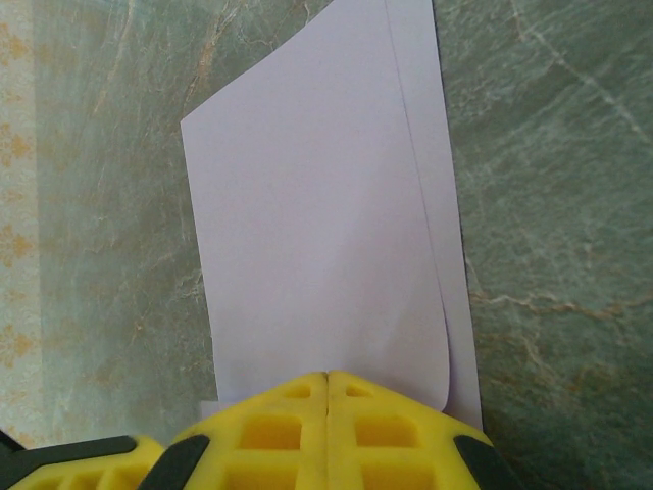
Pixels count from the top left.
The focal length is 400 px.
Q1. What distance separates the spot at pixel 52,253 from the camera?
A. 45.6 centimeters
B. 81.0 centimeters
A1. A. 45.6 centimeters

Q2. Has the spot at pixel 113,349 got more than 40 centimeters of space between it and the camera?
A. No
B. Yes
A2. A. No

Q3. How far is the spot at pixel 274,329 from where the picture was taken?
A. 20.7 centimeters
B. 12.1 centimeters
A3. B. 12.1 centimeters

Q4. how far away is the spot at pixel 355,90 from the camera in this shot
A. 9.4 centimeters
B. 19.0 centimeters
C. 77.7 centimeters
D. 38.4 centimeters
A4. A. 9.4 centimeters

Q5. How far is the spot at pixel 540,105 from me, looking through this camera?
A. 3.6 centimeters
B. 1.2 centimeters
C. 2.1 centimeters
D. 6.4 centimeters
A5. D. 6.4 centimeters

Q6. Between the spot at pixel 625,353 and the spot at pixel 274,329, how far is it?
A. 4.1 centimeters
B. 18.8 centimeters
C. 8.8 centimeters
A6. C. 8.8 centimeters

